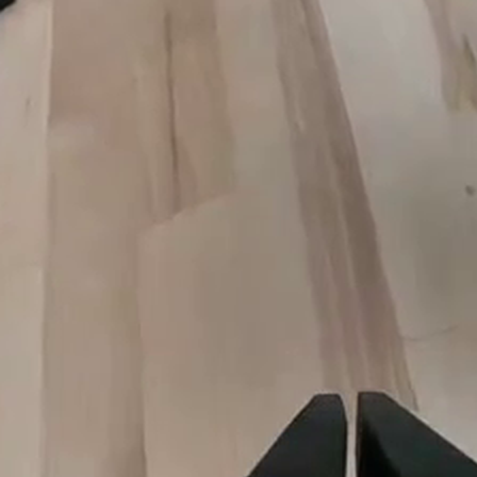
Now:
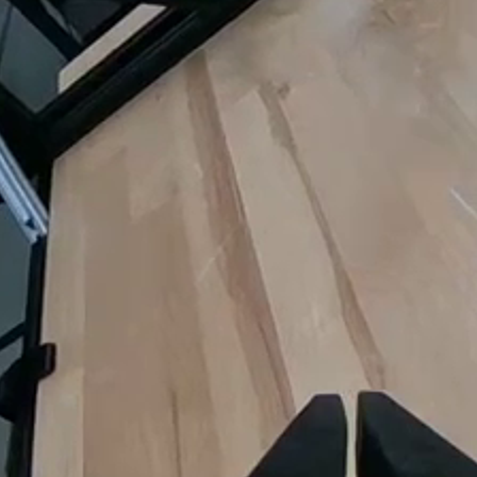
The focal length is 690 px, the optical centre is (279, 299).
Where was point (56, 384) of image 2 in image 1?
[15, 18]
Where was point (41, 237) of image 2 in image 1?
out of view
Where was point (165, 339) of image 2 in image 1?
out of view
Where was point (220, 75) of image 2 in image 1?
out of view
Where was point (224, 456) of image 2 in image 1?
[227, 86]
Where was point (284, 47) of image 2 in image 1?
out of view
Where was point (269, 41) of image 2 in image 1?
out of view
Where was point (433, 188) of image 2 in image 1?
out of view
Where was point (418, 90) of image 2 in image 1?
out of view
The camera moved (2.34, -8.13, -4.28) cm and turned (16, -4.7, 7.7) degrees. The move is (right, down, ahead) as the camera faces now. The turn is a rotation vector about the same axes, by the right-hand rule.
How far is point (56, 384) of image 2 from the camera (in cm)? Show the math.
In image 1: (15, 18)
Lens distortion: small
Corrected for the turn = (15, 18) rotated by (-16, 4.7, -7.7) degrees = (73, 259)
Shift in y = 259 − 384 = -125 px
Pixels from centre = 259 − 299 = -40 px
Depth = (focal length × move down − pixels from centre × move ahead) ÷ shift = (690 × (-8.13) − (-40) × (-4.28)) ÷ (-125) = (-5609.7 − 171.2) ÷ (-125) = -5780.9 ÷ (-125) = 46.2 cm
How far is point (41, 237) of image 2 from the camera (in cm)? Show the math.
In image 1: out of view, so can't triangulate
Estimated depth ≈ 59.1 cm
